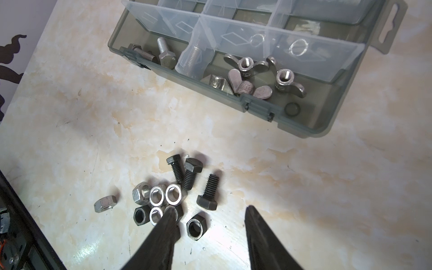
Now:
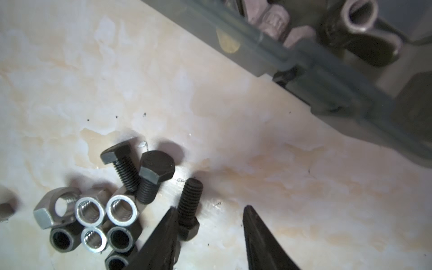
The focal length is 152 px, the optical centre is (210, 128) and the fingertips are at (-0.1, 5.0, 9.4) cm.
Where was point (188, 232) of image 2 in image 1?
[210, 202]
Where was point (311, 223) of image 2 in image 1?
[298, 207]
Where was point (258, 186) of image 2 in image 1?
[255, 179]
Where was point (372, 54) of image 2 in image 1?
[298, 93]
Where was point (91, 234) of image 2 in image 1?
[155, 212]
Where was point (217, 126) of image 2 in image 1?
[226, 142]
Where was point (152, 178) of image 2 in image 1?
[190, 168]
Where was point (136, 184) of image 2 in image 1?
[182, 178]
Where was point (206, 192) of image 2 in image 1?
[222, 185]
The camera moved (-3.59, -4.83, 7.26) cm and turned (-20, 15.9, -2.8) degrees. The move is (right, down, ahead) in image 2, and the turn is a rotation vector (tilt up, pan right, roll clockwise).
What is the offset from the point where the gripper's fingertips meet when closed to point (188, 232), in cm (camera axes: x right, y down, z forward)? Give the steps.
Match in image 1: (210, 202)
Lens distortion: small
With the camera's turn undone = (210, 202) rotated by (20, -15.9, 2.8) degrees = (166, 144)
Shift in y = 144 - 232 = -88 px
Pixels from centre = 144 - 128 = 16 px
Depth = (focal length × move down - pixels from centre × move ahead) / shift = (152 × (-4.83) - 16 × 7.26) / (-88) = (-734.16 - 116.16) / (-88) = -850.32 / (-88) = 9.7 cm
Right of the camera ≈ -1.4 cm
Down from the camera ≈ 6.2 cm
Offset = (right, down, depth) - fingertips = (-1.4, 6.2, 9.7) - (-0.1, 5.0, 9.4) = (-1.3, 1.2, 0.3) cm
Would closing now pinch that exact spot? maybe
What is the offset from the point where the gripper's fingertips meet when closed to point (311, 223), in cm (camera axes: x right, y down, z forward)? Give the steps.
Match in image 1: (298, 207)
Lens distortion: small
With the camera's turn undone = (298, 207) rotated by (20, -15.9, 2.8) degrees = (240, 146)
Shift in y = 146 - 223 = -77 px
Pixels from centre = 146 - 128 = 18 px
Depth = (focal length × move down - pixels from centre × move ahead) / shift = (152 × (-4.83) - 18 × 7.26) / (-77) = (-734.16 - 130.68) / (-77) = -864.84 / (-77) = 11.2 cm
Right of the camera ≈ 7.5 cm
Down from the camera ≈ 6.6 cm
Offset = (right, down, depth) - fingertips = (7.5, 6.6, 11.2) - (-0.1, 5.0, 9.4) = (7.6, 1.6, 1.8) cm
Would closing now pinch that exact spot? no
